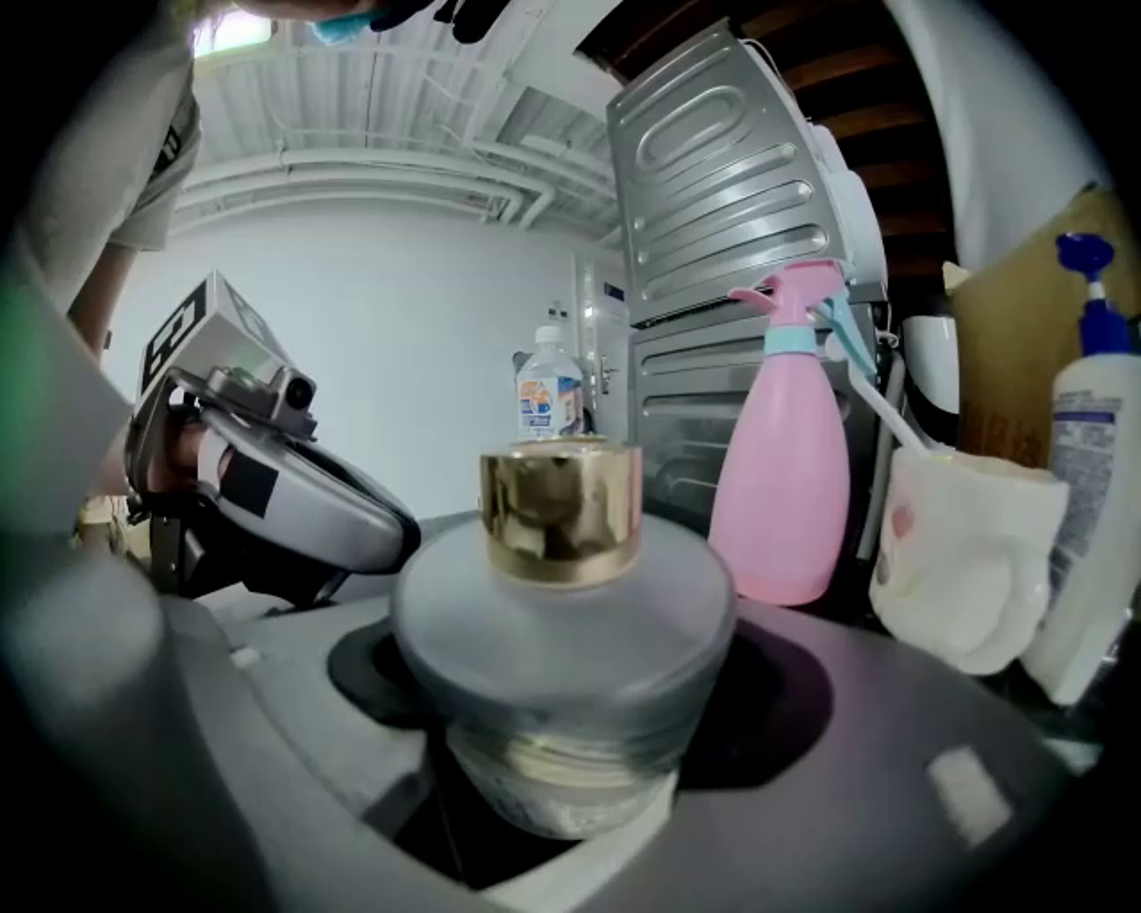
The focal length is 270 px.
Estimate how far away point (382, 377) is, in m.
1.42
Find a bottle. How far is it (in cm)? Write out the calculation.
Pixel: (548, 382)
Opposite edges: (517, 383), (582, 383)
Size in the image = 582 - 517 = 65 px
Physical size ≈ 7.0 cm
Distance from the camera = focal length * physical size / size in the image = 270 * 7.0 / 65 = 29.1 cm
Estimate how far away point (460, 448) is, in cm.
174.2
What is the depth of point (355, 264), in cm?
121.7
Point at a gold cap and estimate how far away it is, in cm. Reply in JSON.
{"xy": [560, 505], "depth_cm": 6.9}
